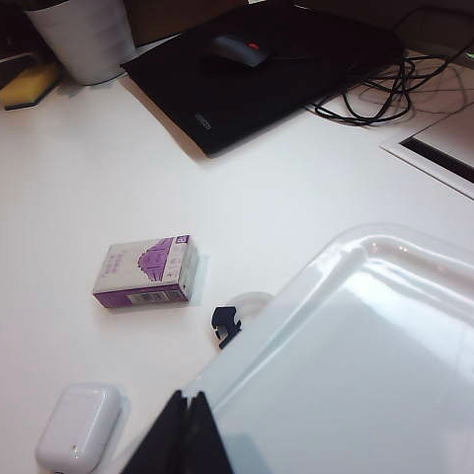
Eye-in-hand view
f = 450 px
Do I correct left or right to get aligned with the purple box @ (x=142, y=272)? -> left
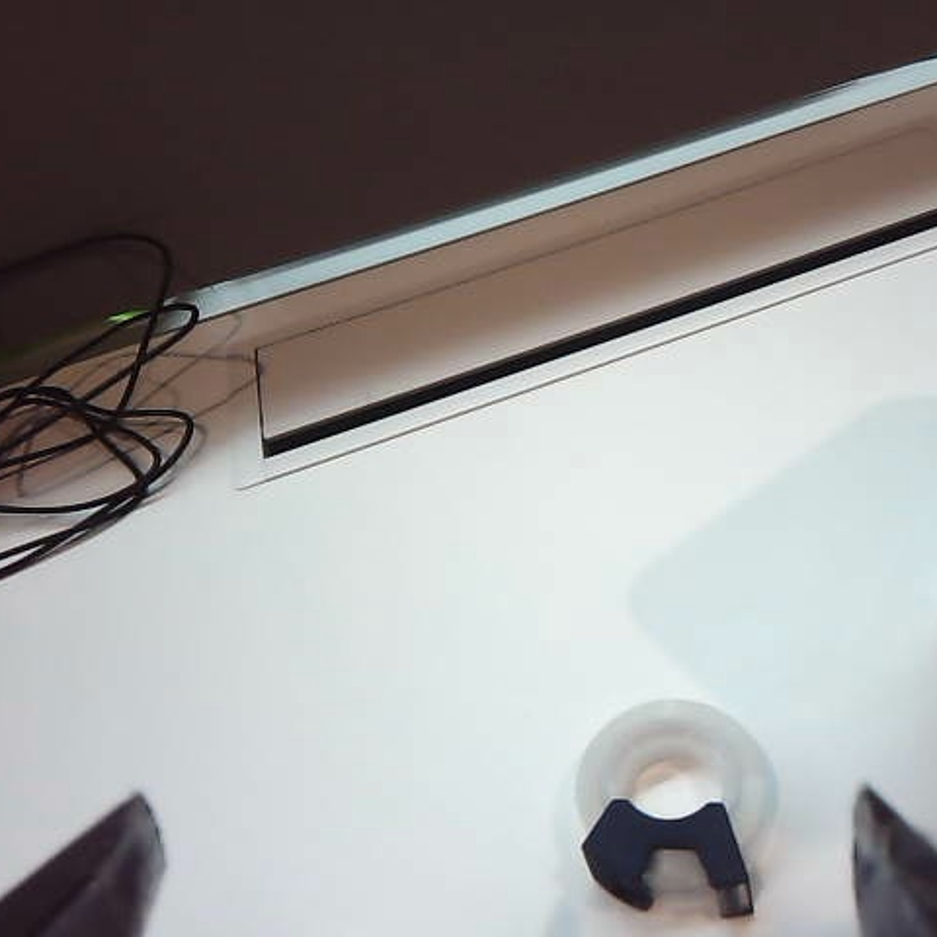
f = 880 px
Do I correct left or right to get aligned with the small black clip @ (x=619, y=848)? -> right
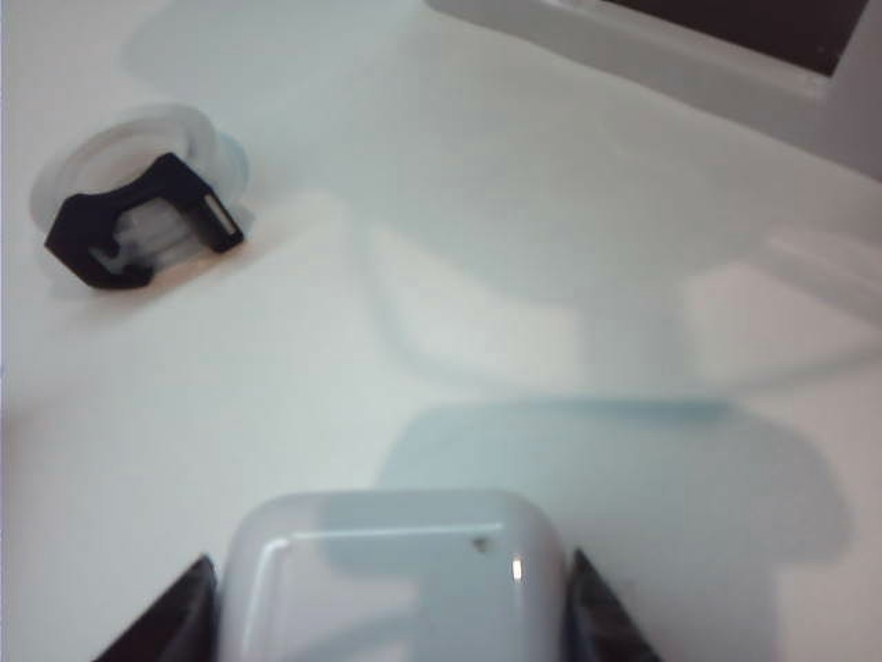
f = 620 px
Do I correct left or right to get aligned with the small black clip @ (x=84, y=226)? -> left
